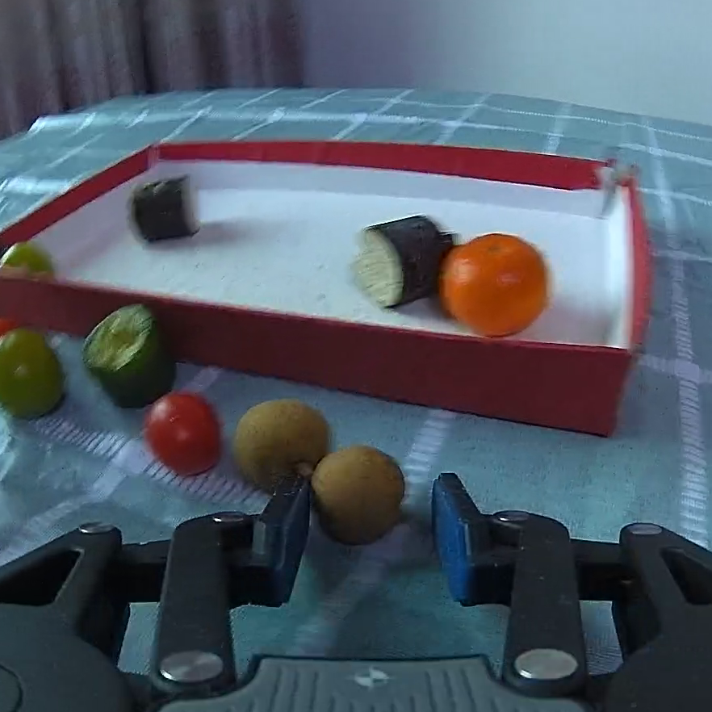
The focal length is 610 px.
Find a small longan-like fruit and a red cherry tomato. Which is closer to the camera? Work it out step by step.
Small longan-like fruit: at (358, 495), depth ~ 14.7 cm
Red cherry tomato: at (183, 433), depth ~ 17.8 cm
Comparison: 14.7 < 17.8
Closer: small longan-like fruit
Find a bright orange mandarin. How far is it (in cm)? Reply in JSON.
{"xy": [494, 285], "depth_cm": 22.7}
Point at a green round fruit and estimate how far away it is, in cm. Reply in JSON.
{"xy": [23, 372], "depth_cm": 19.7}
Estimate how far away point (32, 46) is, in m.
0.871
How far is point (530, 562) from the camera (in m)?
0.080
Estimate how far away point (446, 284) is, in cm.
24.2
